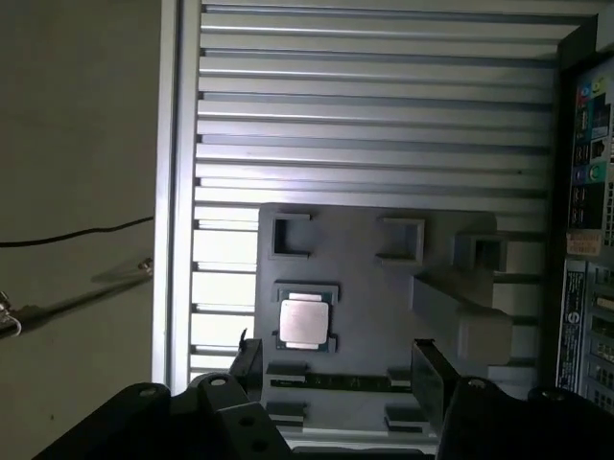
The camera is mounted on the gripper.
depth from camera for the flat grey plastic fixture plate at 365,287
Answer in a sentence. -> The z-distance from the camera to the flat grey plastic fixture plate at 365,287 is 34.7 cm.
Is it the surface at 44,223 or the surface at 363,120 that's farther from the camera? Answer in a sentence. -> Out of the surface at 44,223 and the surface at 363,120, the one further from the camera is the surface at 44,223.
Range to the surface at 240,312? Answer in a sentence. -> In camera coordinates, the surface at 240,312 has a depth of 35.7 cm.
In the actual world, the flat grey plastic fixture plate at 365,287 is how far from the surface at 240,312? Answer in a sentence. -> distance from the flat grey plastic fixture plate at 365,287 to the surface at 240,312 is roughly 11.9 cm
Judging by depth only, is the surface at 40,254 nearer to the viewer than the surface at 515,118? (Y/N) -> N
Work out how far the surface at 195,172 is from the camera's viewpoint. Answer in a sentence. -> The distance from the camera to the surface at 195,172 is 35.4 cm.
Tell me how far into the scene the surface at 560,63 sits, measured from the camera. Answer in a sentence. -> From the viewpoint of this photo, the surface at 560,63 is 32.5 cm away.
Say how far the surface at 363,120 is from the surface at 195,172. Answer in a sentence. -> The Euclidean distance from the surface at 363,120 to the surface at 195,172 measures 16.3 cm.
